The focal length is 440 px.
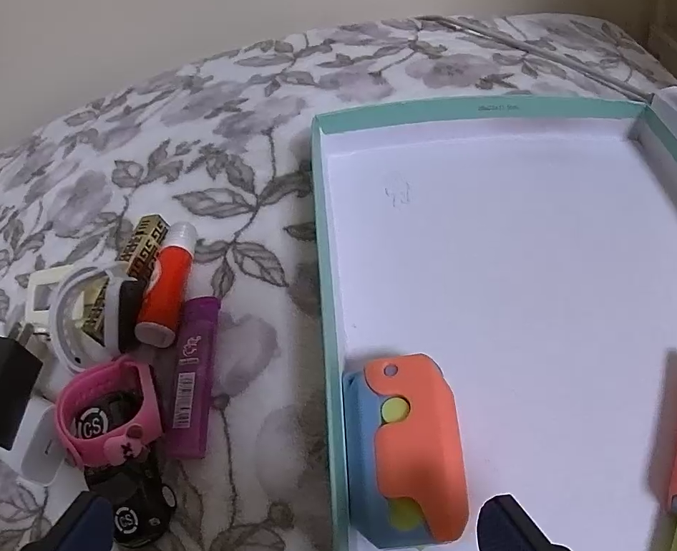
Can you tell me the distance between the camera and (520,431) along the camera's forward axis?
15.5cm

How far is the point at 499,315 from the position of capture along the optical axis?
18.6 cm

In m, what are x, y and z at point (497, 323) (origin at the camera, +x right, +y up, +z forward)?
(0.070, -0.019, 0.184)

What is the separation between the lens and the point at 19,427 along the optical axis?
6.43 inches

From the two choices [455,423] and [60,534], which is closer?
[60,534]

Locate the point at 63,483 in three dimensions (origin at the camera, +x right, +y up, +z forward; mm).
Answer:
(-137, -98, 170)

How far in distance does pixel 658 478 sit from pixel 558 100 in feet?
0.71

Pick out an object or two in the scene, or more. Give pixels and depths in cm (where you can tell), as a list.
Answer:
- teal box lid (327, 320): 17.0 cm
- orange tube (166, 284): 20.5 cm
- white cable (62, 309)
- gold-black block (144, 244): 23.0 cm
- purple stick (194, 377): 18.3 cm
- pink watch (109, 414): 16.2 cm

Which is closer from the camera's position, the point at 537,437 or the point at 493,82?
the point at 537,437

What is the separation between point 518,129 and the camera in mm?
253

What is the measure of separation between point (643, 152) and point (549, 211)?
111mm

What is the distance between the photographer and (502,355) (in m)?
0.17

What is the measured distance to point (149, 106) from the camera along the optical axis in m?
0.37

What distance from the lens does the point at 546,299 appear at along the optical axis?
188mm

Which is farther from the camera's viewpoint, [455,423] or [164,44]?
[164,44]

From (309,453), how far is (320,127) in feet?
0.59

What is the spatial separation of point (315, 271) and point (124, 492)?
13.6 cm

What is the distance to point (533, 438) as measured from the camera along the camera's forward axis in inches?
6.00
